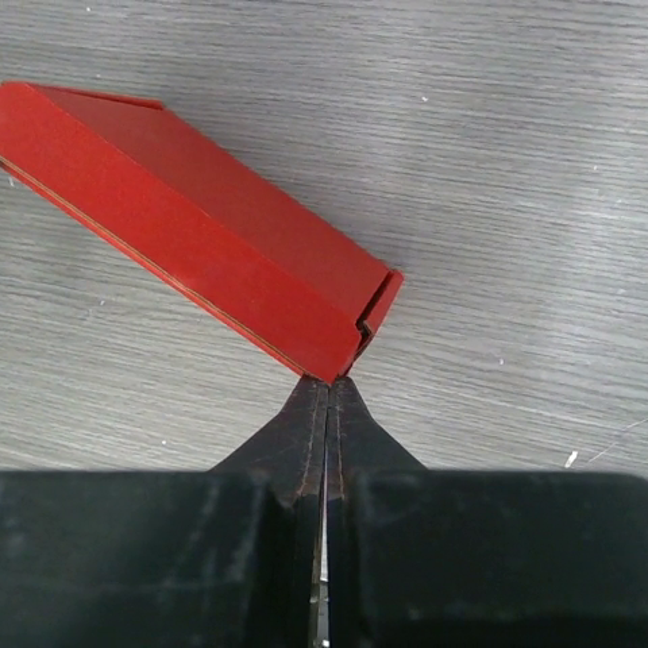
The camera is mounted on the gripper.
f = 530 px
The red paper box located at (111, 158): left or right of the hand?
left
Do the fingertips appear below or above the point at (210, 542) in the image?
above
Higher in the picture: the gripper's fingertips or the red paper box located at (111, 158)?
the red paper box located at (111, 158)
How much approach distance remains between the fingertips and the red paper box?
about 4.8 centimetres
